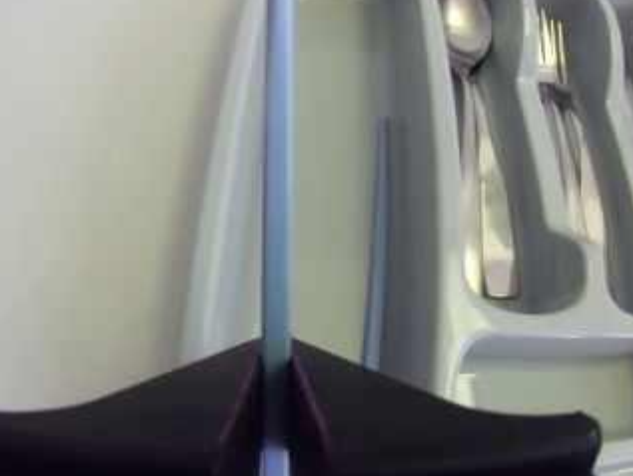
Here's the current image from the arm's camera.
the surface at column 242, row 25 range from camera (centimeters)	18.1
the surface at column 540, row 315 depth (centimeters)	15.5
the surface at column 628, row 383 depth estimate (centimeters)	17.2
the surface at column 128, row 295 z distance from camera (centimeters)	18.7
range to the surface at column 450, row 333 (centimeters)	14.4
